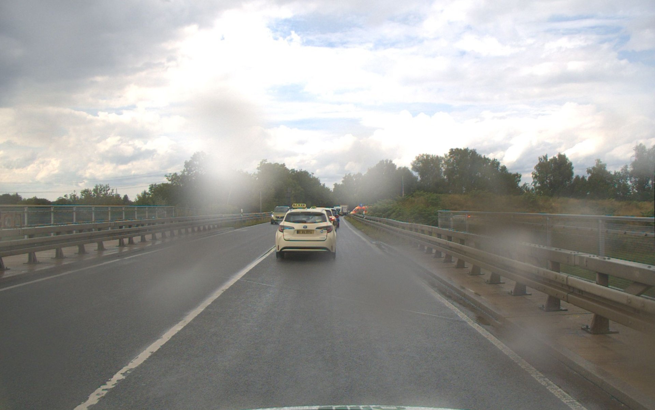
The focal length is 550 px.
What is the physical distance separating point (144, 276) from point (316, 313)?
216 inches

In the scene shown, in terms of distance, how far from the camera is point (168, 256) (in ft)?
53.5

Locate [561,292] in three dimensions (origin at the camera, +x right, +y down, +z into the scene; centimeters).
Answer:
(291, 110, 701)

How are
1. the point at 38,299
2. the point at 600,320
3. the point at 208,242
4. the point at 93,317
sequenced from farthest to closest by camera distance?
the point at 208,242 > the point at 38,299 > the point at 93,317 > the point at 600,320

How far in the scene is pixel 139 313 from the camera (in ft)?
25.5

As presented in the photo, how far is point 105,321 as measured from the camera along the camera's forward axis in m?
7.22

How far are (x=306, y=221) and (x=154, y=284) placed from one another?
5.52 m

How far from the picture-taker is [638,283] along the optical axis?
5700 mm

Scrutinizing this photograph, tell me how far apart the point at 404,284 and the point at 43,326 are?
21.7ft

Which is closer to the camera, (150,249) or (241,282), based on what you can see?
(241,282)

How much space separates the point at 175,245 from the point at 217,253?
3.55m

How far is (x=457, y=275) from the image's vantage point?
1147 centimetres

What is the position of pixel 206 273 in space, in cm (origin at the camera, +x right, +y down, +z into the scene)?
(-284, 153, 1236)

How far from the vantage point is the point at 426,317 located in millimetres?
7654

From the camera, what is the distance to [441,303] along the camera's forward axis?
8.69 meters

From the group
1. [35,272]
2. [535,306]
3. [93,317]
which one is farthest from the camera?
[35,272]

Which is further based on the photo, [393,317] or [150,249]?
[150,249]

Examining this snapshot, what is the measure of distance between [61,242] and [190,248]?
6042mm

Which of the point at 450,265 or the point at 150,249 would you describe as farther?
the point at 150,249

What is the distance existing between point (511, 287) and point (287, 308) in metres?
4.08

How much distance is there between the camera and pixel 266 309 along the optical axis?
818 centimetres

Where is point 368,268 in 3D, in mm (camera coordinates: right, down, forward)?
(900, 1576, 13717)

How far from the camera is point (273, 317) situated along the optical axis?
24.7 ft
